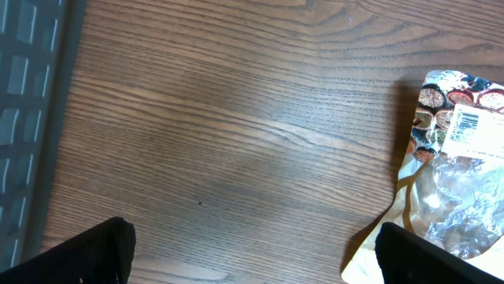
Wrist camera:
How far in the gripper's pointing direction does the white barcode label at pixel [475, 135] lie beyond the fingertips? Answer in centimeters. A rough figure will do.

12cm.

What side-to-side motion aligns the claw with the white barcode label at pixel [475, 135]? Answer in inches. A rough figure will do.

Right: 7in.

